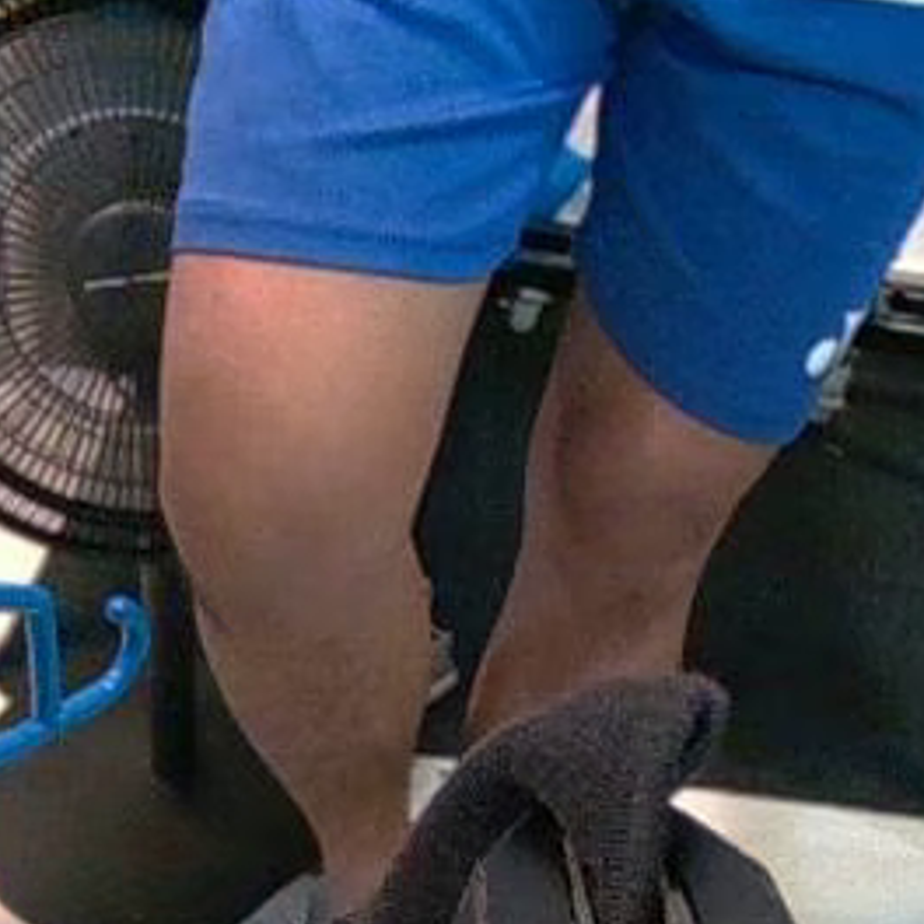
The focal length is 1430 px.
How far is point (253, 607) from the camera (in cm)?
60.5
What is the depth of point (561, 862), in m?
0.093
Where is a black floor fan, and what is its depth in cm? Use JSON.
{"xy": [12, 166], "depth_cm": 76.2}
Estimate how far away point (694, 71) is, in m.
0.556
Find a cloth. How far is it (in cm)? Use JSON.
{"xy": [414, 22], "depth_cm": 50.8}
